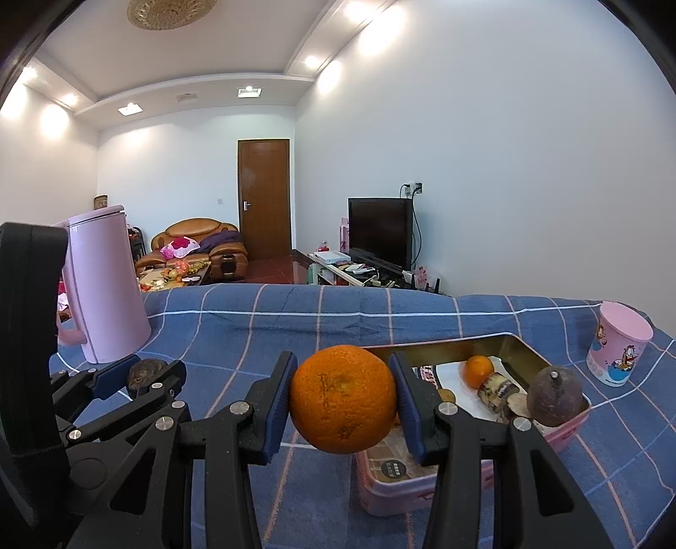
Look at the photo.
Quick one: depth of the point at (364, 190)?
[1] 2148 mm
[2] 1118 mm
1

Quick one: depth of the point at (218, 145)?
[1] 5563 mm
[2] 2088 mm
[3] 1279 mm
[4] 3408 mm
4

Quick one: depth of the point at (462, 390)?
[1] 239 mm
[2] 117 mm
1

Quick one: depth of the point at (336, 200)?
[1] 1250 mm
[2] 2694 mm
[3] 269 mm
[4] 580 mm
2

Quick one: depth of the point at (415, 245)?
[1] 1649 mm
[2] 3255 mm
1

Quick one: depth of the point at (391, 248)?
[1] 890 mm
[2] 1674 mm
2

